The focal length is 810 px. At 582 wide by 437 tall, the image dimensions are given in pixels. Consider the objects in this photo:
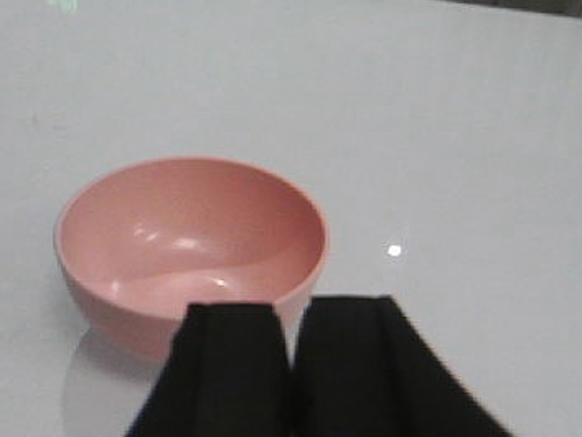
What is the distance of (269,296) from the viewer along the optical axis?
1.419 feet

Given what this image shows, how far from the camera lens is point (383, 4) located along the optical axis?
86.5 centimetres

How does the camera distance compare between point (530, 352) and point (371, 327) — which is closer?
point (371, 327)

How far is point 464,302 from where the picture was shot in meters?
0.469

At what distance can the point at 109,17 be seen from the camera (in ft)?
2.529

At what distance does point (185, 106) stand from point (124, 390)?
0.971ft

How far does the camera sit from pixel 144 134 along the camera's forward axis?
1.946 ft

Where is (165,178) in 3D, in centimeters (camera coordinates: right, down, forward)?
(-7.0, -2.2, 45.4)

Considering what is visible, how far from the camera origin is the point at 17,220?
49.4cm

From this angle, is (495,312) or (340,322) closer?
(340,322)

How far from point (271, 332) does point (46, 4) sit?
0.750m

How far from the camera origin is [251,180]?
0.457 metres

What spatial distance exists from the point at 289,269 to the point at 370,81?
312 millimetres

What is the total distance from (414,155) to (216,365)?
51.5cm

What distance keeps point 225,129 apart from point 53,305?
223 millimetres

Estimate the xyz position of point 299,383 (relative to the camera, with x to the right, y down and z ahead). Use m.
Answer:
(0.001, 0.021, 0.105)

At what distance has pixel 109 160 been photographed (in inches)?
22.00

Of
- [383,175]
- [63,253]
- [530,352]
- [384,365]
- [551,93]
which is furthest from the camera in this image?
[551,93]

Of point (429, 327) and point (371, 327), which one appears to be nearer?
point (371, 327)

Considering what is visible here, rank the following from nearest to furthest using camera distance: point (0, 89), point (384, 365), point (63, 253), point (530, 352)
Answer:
point (384, 365) < point (63, 253) < point (530, 352) < point (0, 89)

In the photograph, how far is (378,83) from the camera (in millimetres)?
701

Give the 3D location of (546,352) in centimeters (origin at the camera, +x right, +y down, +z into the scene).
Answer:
(13.4, 6.9, 44.3)

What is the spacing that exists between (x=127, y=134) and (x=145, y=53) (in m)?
0.147
